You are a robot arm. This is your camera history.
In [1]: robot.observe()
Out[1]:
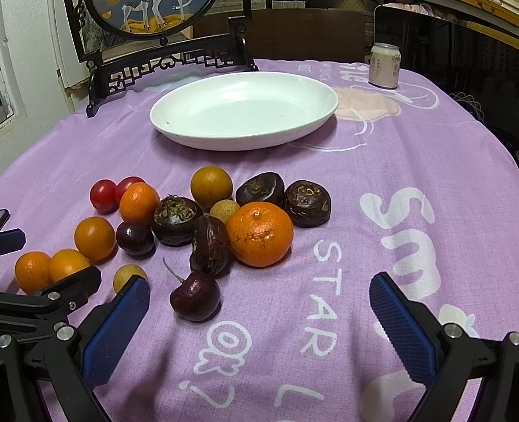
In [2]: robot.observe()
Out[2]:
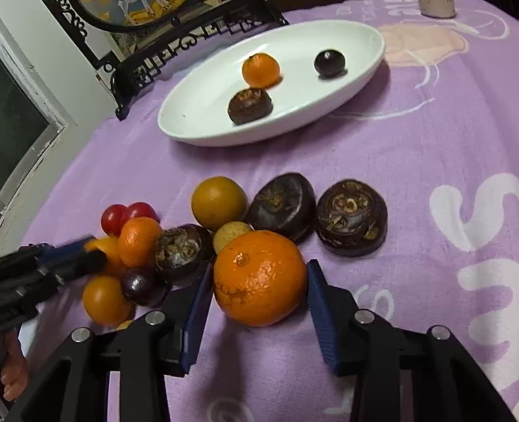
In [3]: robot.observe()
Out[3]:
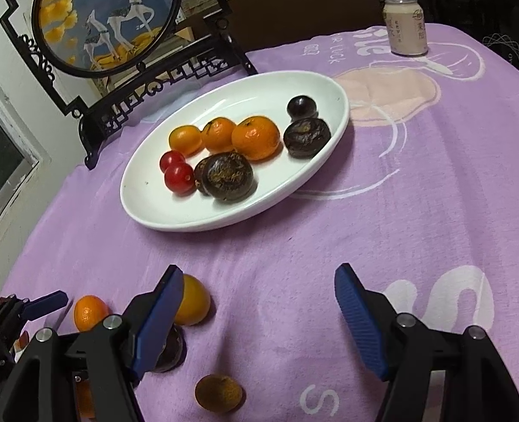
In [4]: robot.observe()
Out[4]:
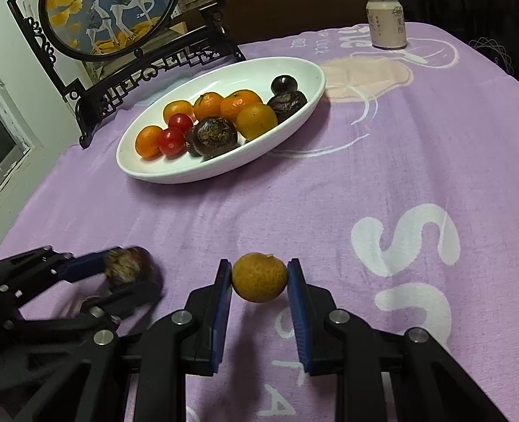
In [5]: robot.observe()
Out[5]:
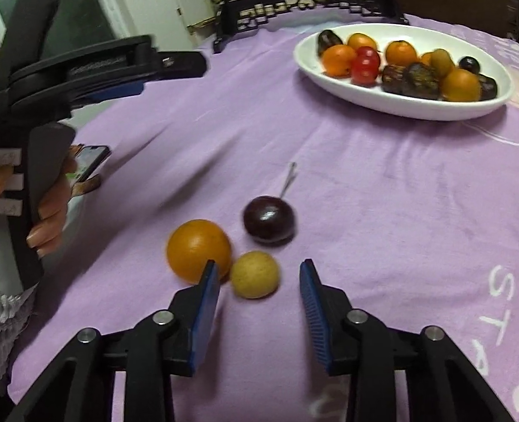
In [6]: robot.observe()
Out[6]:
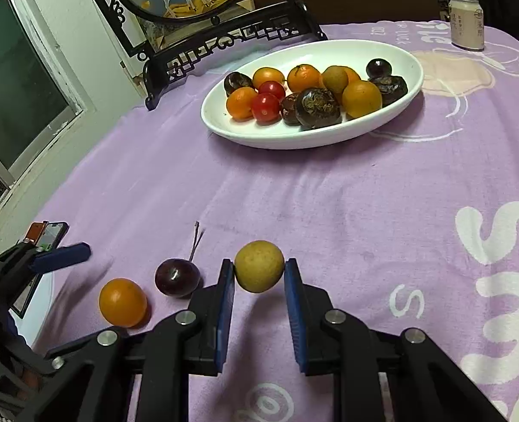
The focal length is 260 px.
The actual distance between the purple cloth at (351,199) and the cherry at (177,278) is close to 5 inches.
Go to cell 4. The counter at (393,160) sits 7 inches from the camera.
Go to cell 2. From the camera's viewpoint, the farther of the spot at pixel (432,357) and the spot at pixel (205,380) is the spot at pixel (205,380).
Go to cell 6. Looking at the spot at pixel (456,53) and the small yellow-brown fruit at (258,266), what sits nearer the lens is the small yellow-brown fruit at (258,266).
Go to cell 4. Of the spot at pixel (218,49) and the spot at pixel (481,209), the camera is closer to the spot at pixel (481,209).
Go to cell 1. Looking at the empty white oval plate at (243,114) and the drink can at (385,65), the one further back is the drink can.
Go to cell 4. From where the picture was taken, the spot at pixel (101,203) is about 11 inches away.
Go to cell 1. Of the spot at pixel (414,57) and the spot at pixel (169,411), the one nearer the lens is the spot at pixel (169,411).
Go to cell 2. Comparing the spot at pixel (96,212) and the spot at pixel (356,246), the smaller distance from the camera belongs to the spot at pixel (356,246).
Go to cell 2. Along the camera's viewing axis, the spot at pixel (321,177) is 7 inches out.
